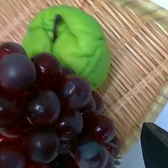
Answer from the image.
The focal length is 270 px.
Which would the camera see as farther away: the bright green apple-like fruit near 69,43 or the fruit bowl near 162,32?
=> The fruit bowl, by depth.
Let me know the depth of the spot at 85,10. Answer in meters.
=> Approximately 0.239 meters.
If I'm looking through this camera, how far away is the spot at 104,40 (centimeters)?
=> About 19.2 centimeters from the camera.
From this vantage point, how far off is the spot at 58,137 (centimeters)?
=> It's about 15.2 centimeters away.
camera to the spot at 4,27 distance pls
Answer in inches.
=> 9.5 inches, roughly.
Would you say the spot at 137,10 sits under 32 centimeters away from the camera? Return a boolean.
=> True
